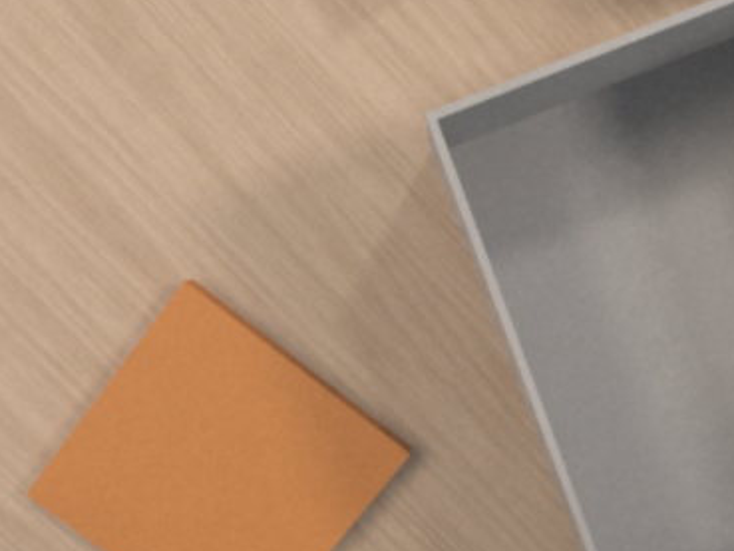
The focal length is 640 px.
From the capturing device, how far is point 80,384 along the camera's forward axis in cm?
21.8

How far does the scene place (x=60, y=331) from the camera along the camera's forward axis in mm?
218

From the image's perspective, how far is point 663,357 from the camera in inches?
7.52

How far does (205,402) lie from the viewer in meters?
0.206

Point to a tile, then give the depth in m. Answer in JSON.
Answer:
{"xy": [217, 466], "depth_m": 0.207}

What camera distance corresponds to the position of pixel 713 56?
0.184 metres

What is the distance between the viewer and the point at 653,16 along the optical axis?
0.188 metres

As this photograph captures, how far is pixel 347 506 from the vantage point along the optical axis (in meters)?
0.203
